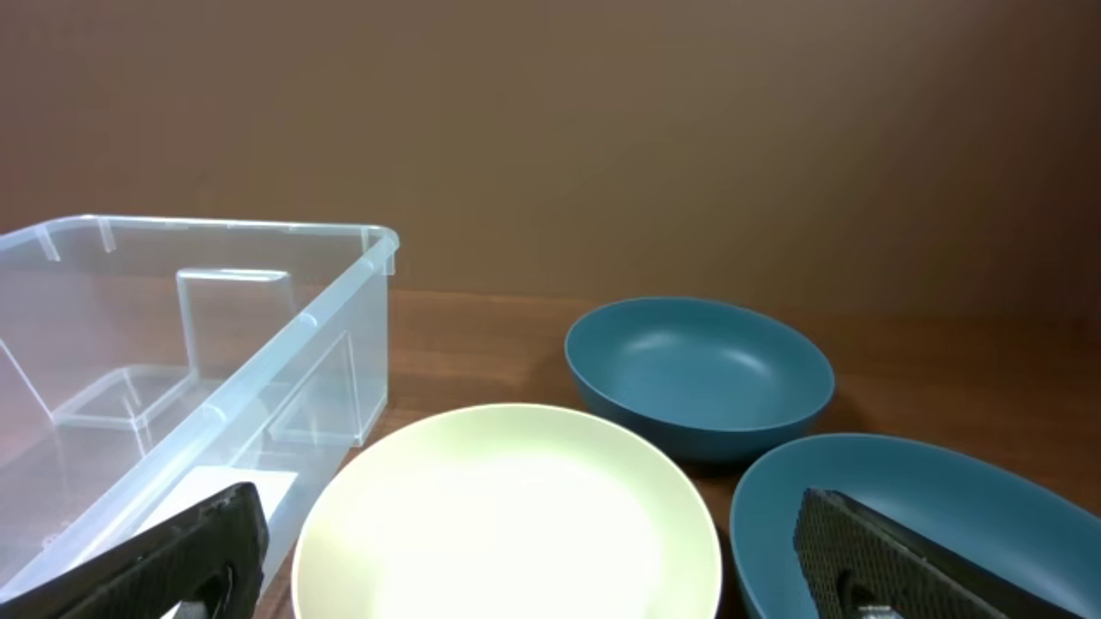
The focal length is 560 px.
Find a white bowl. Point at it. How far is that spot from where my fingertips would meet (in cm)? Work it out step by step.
Where the fingertips would meet: at (544, 512), depth ≈ 9.5 cm
White bowl: at (510, 514), depth ≈ 34.3 cm
Forward = object depth - fingertip depth = 34.3 - 9.5 = 24.8 cm
Right of the fingertips ≈ -2.2 cm
Down from the fingertips ≈ 9.3 cm
Straight-line distance = √(forward² + right² + down²) = √(24.8² + (-2.2)² + 9.3²) = 26.6 cm
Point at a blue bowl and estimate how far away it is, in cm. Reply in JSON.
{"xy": [697, 372], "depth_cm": 49.2}
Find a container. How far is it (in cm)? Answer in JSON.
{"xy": [193, 327], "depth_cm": 45.7}
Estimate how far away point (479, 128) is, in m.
0.565
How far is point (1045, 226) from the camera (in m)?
0.566
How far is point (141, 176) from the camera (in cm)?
61.4
